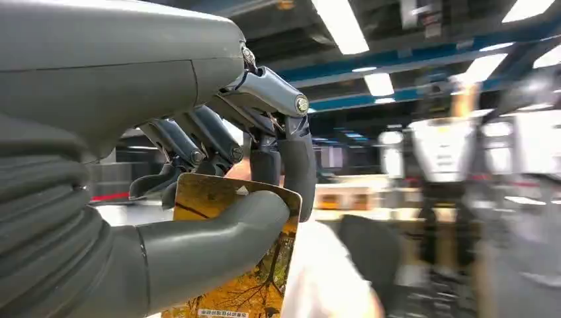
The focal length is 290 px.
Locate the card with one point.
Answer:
[255, 290]

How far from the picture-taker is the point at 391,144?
199.4 cm

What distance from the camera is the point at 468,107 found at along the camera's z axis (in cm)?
176.2

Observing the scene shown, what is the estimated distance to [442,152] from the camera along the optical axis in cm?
179.4

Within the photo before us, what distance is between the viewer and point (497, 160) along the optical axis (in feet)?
5.85
